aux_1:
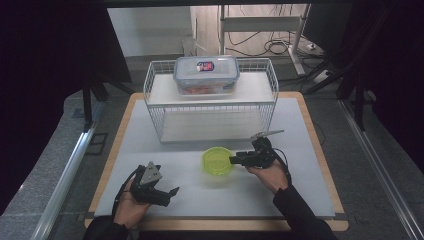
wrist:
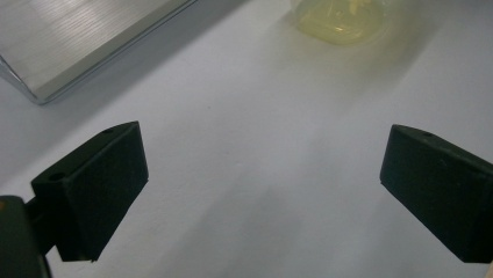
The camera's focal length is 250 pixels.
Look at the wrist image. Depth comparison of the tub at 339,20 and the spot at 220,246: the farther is the tub at 339,20.
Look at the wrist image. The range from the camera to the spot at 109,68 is 20.0 cm.
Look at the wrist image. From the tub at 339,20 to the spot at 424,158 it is 17.4 cm.
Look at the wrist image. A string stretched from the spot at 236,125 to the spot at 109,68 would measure 11.9 cm.
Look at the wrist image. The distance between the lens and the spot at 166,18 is 22.1 cm.
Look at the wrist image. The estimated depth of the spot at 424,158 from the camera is 6.8 cm.
